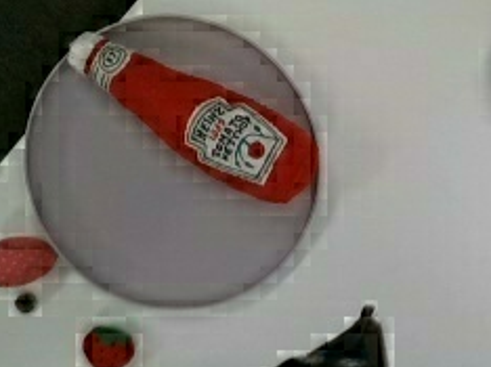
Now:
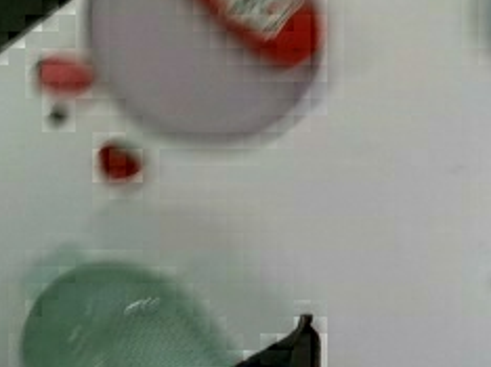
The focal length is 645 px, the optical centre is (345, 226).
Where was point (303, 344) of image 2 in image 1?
on the gripper
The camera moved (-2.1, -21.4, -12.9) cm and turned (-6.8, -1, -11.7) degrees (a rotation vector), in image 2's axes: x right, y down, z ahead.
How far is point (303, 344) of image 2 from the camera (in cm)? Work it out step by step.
Same point in image 1: it moves with the camera, so can't triangulate
Estimated depth ≈ 14.0 cm
